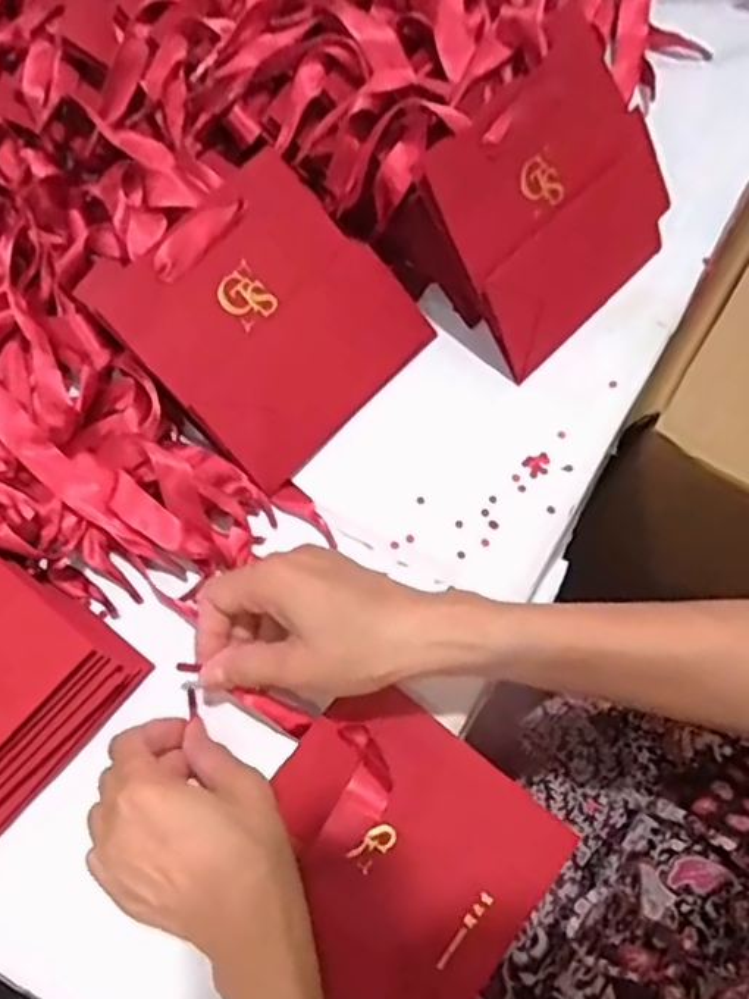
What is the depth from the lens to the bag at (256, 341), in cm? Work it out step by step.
Edge pixels: (99, 260), (302, 467)
Actual size parallel to the image plane ~ 16.6 cm
Size in pixels = sqrt((302 - 99)**2 + (467 - 260)**2) = 290 px
Focal length ~ 820 px
Depth = focal length * actual size / size in pixels = 820 * 16.6 / 290 = 46.9 cm
